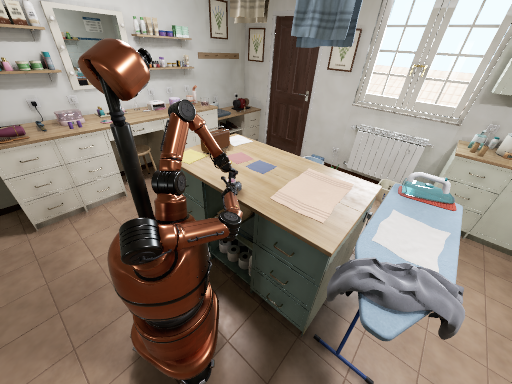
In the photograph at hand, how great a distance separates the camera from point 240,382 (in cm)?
126.1

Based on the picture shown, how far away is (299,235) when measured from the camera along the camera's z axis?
3.502ft

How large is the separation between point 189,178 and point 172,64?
214.5 centimetres

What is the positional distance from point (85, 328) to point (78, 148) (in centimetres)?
157.5

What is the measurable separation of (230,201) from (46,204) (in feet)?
7.05

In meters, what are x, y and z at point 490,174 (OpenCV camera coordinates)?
(2.155, -0.161, 2.021)

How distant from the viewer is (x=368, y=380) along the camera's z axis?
1279mm

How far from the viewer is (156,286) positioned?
77.8 centimetres

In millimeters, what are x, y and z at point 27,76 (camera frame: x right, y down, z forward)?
(-2129, -1076, 2049)

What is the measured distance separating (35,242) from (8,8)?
1.95 metres

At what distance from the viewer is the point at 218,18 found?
3.22 meters

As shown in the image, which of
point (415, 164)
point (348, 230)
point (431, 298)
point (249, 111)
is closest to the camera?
point (431, 298)

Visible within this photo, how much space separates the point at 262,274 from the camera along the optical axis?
1.46 meters

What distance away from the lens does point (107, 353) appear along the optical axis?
1342 millimetres

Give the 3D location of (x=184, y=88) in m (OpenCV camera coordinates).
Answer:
(-1.054, -1.525, 3.241)

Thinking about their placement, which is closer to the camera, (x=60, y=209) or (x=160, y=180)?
(x=160, y=180)

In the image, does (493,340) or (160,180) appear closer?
(160,180)

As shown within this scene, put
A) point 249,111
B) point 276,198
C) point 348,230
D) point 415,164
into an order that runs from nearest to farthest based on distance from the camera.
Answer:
point 348,230
point 276,198
point 415,164
point 249,111

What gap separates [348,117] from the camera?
3.13 meters

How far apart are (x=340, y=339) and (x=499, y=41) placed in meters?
2.98

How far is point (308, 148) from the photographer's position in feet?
12.28

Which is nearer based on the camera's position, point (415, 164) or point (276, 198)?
point (276, 198)

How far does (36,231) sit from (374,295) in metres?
2.88
